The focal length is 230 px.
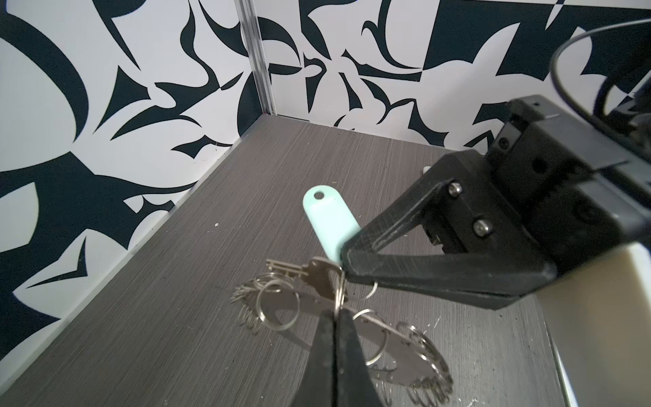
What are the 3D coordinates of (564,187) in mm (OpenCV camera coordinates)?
(83, -2, 81)

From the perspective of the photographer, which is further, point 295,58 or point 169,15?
point 295,58

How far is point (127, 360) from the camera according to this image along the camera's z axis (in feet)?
1.06

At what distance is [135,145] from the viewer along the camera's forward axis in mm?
430

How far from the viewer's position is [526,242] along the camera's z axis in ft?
0.30

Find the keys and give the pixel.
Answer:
(292, 272)

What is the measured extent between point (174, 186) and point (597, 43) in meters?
0.94

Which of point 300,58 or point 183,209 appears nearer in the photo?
point 183,209

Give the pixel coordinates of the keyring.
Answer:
(323, 275)

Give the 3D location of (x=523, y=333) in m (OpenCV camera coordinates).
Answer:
(0.285, 0.196, 0.342)

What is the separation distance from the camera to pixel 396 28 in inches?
20.95

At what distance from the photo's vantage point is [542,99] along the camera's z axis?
101 mm

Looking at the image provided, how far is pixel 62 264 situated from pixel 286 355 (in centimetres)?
38.5

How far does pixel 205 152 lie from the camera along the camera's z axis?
0.59 metres

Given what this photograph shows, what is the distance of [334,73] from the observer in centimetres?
64.9

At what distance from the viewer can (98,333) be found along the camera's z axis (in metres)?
0.35

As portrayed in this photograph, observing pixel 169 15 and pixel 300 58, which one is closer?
pixel 169 15

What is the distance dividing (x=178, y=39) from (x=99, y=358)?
0.54 m

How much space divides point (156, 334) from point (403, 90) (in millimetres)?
709
